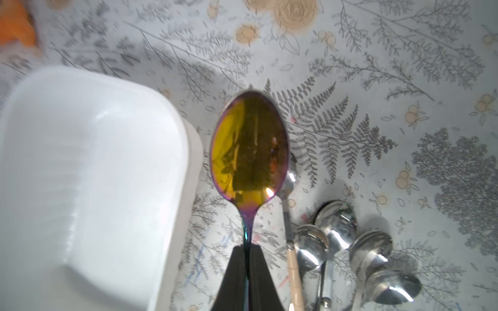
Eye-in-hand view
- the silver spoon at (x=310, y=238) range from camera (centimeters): 16.4
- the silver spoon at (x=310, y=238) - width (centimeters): 3.1
